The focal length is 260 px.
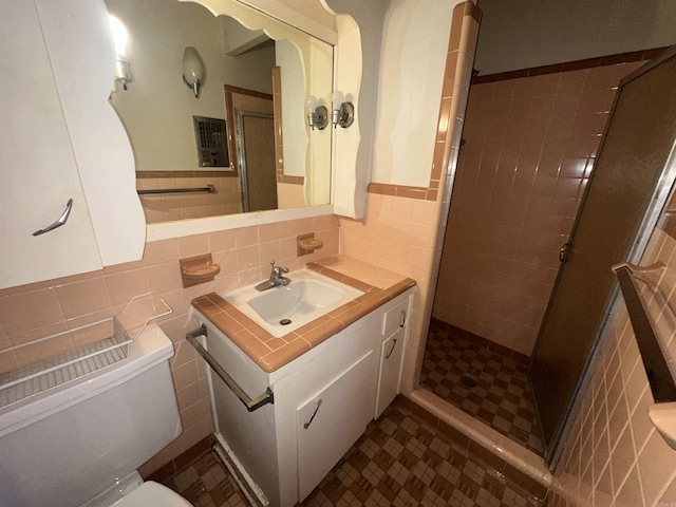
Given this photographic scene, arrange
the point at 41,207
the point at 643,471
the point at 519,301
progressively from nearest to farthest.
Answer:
the point at 643,471, the point at 41,207, the point at 519,301

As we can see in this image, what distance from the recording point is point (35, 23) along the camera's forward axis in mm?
523

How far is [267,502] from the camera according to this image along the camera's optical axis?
3.34ft

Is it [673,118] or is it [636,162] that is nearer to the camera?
[673,118]

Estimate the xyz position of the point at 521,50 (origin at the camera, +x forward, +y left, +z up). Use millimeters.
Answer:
(1562, -1113, 1235)

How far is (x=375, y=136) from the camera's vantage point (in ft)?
4.28

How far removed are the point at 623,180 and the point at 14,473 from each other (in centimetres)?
206

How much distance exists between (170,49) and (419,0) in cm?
121

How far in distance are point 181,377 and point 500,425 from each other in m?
1.65

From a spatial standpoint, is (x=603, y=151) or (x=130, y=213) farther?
(x=603, y=151)

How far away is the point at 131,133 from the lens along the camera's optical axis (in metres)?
1.21

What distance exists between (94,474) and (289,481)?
1.95 feet

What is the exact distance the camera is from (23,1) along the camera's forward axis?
0.50 metres

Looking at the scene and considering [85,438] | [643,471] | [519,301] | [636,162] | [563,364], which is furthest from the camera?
[519,301]

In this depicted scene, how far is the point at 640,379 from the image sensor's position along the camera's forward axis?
559 millimetres

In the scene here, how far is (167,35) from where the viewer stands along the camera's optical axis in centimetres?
124

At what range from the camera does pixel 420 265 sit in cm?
127

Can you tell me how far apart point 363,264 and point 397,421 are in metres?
0.91

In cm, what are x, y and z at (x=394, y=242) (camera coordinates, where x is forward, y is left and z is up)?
(134, -29, 6)

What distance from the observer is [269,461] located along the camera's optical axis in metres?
0.91

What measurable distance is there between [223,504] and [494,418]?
1.44 meters

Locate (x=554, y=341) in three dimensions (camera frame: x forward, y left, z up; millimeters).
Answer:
(1390, -1166, -476)

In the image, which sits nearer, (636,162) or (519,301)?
(636,162)
